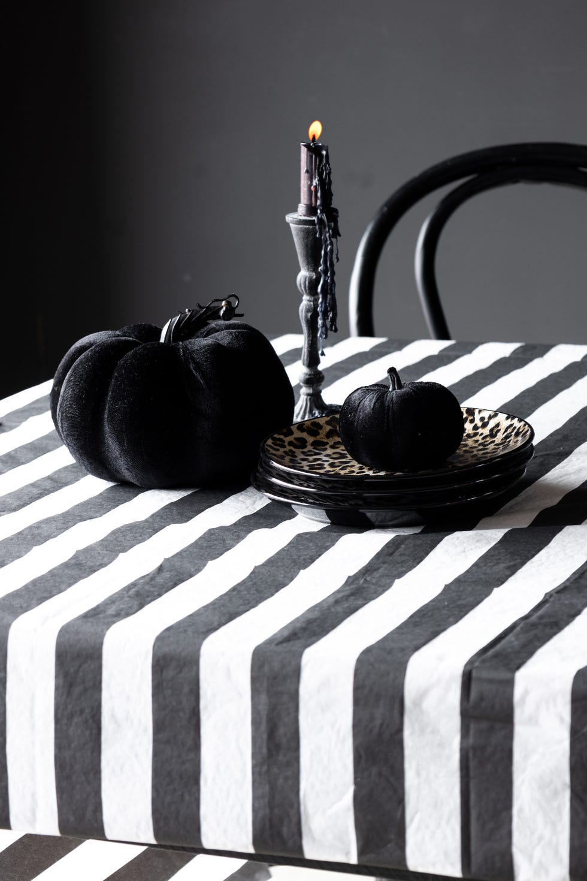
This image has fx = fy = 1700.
Measured along its longest side, the black candle is about 0.18 meters.
Judging from the image, the leopard print plate at (338,462) is about 0.21 meters long.
The real-world length of the candlestick holder comes to approximately 0.17 meters.
